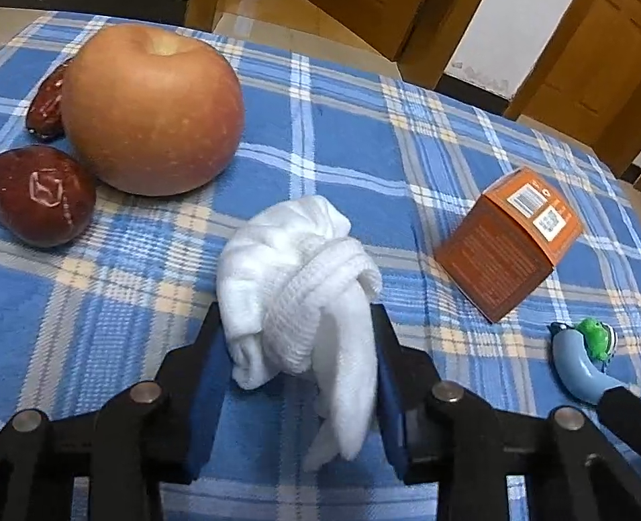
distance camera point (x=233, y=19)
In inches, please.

around 57.1 in

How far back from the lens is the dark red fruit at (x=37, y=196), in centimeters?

around 11.4 cm

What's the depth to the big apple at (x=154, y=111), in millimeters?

around 122 mm

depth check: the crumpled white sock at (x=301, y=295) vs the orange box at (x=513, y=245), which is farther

the orange box

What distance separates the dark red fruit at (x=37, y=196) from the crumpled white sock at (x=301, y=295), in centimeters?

around 9.6 cm

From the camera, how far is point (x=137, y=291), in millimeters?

around 137 mm

